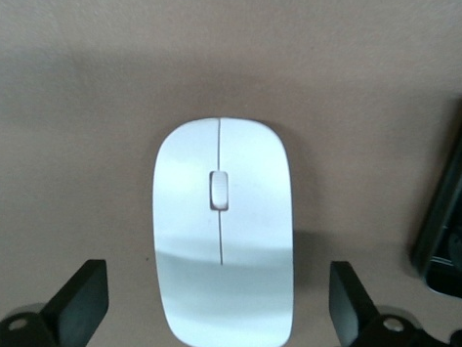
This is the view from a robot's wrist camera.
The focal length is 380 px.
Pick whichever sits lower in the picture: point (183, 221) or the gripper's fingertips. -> the gripper's fingertips
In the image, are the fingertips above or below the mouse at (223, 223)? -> below
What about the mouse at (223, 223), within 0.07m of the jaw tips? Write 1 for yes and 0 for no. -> 1
